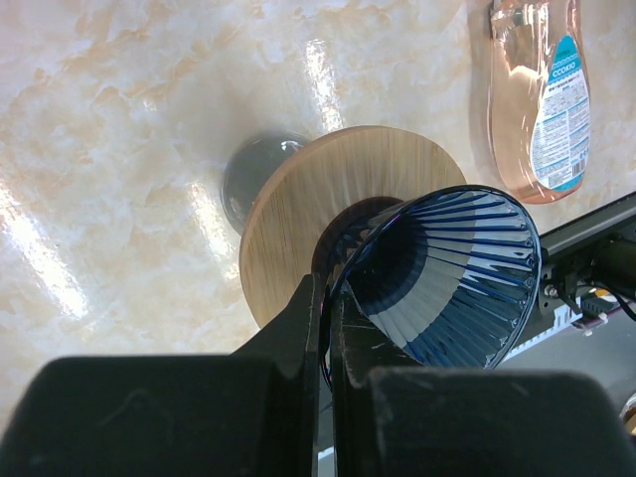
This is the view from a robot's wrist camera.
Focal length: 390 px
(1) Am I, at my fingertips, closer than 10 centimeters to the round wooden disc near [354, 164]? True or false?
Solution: true
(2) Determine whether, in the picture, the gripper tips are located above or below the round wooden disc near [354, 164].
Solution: below
